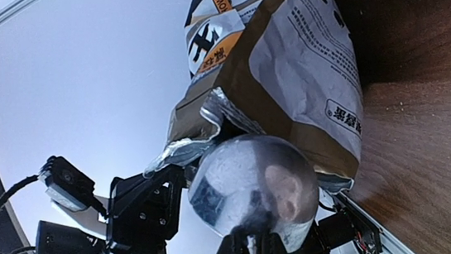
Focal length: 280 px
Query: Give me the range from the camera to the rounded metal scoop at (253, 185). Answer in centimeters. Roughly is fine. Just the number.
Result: 10
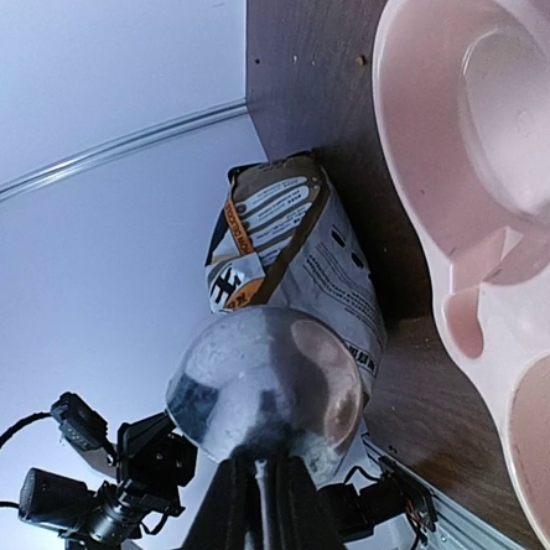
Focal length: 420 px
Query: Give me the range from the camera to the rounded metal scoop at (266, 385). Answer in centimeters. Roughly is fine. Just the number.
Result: 10
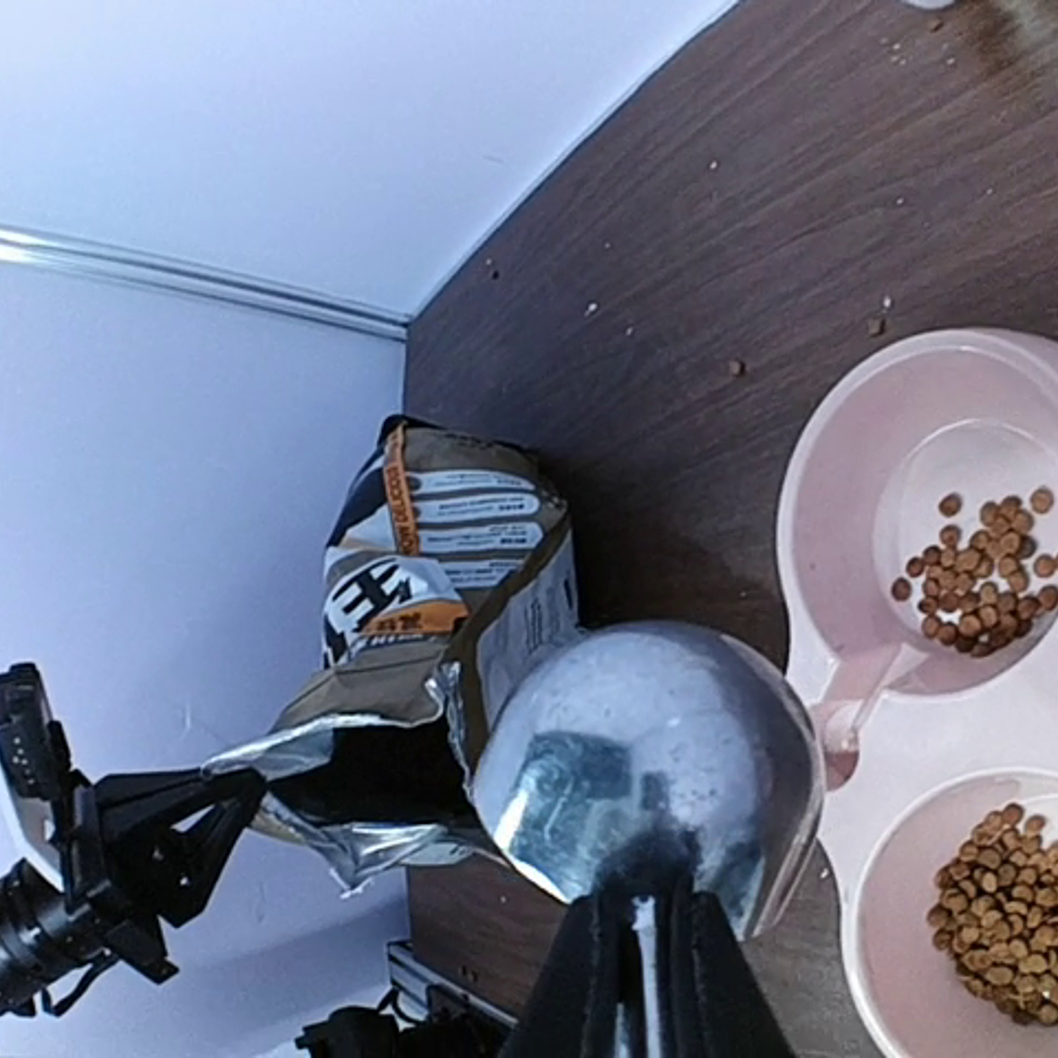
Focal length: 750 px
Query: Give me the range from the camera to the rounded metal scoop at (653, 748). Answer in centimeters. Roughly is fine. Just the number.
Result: 10
